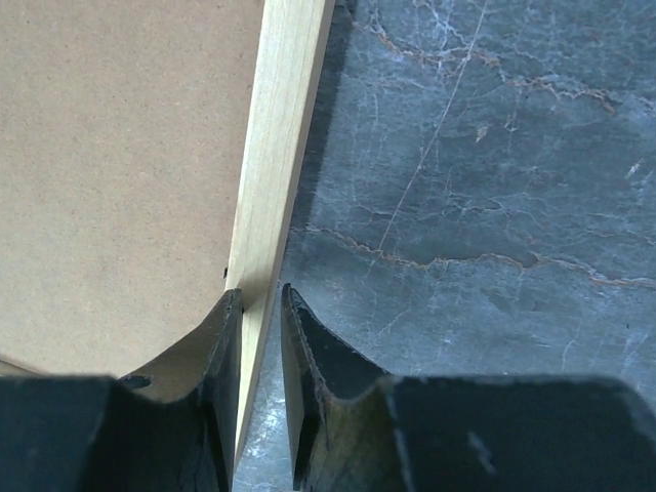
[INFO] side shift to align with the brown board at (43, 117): 77mm left
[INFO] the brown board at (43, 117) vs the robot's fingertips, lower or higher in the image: higher
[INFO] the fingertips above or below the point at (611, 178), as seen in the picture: below
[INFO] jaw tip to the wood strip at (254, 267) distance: 11mm
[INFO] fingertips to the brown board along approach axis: 51mm
